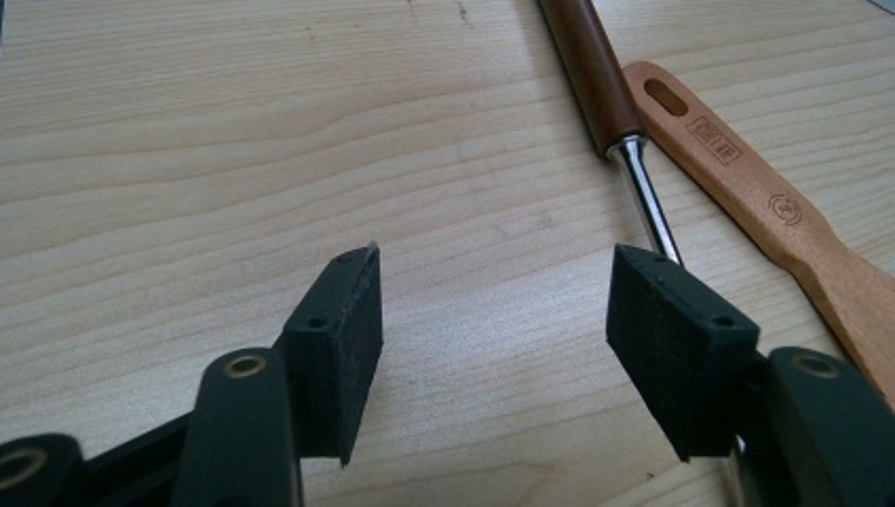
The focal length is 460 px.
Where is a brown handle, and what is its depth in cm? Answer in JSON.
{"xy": [606, 104], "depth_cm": 16.0}
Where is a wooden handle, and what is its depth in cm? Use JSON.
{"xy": [849, 290], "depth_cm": 14.8}
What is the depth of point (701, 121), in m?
0.169
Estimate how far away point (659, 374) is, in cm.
8.2
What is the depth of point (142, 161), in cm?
15.0
